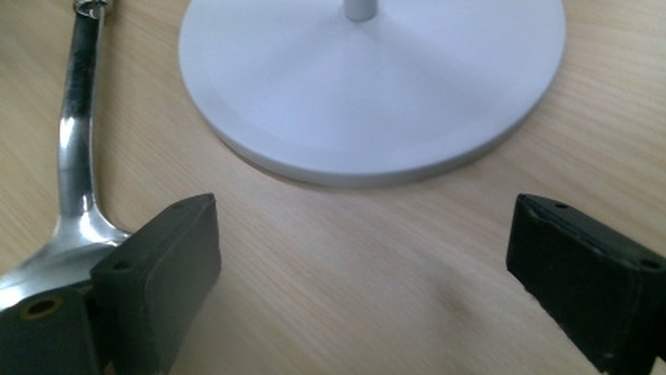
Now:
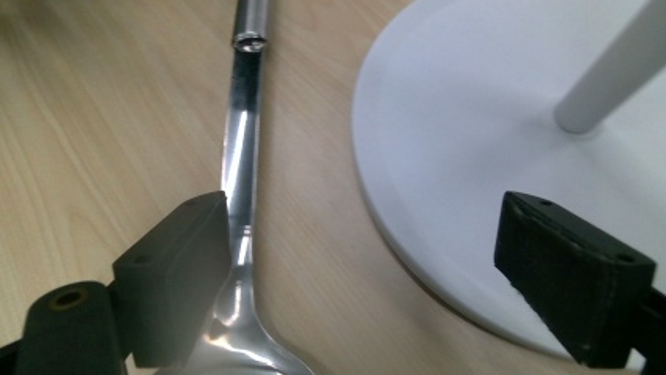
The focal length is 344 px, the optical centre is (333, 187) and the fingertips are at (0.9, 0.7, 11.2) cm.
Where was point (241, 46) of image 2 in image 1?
[83, 11]
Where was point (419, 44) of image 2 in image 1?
out of view
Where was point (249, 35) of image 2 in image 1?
out of view
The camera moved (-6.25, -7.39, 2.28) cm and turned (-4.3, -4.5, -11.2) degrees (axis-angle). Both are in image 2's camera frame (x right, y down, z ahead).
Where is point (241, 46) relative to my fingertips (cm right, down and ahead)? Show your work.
Same point in image 1: (83, 11)
Lens distortion: small
Without the rotation = (83, 11) rotated by (4.3, 4.5, 11.2) degrees = (152, -56)
Shift in y = -56 − 46 = -102 px
Pixels from centre = -56 − 187 = -243 px
Depth = (focal length × move down − pixels from centre × move ahead) / shift = (344 × (-7.39) − (-243) × 2.28) / (-102) = (-2542.16 − (-554.04)) / (-102) = -1988.12 / (-102) = 19.5 cm
Right of the camera = (x − centre x) × depth / focal length = (241 − 333) × 19.5 / 344 = -5.2 cm
Down from the camera = (y − centre y) × depth / focal length = (46 − 187) × 19.5 / 344 = -8.0 cm
Offset = (right, down, depth) − fingertips = (-5.2, -8.0, 19.5) − (0.9, 0.7, 11.2) = (-6.1, -8.7, 8.3) cm
Between the fingers? no
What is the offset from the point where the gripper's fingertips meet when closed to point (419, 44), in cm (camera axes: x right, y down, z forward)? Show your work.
Same point in image 1: out of view, so can't triangulate
Estimated depth ≈ 18.3 cm
Right of the camera = (x − centre x) × depth / focal length = (419 − 333) × 18.3 / 344 = 4.6 cm
Down from the camera = (y − centre y) × depth / focal length = (44 − 187) × 18.3 / 344 = -7.6 cm
Offset = (right, down, depth) − fingertips = (4.6, -7.6, 18.3) − (0.9, 0.7, 11.2) = (3.7, -8.3, 7.1) cm
Between the fingers? no
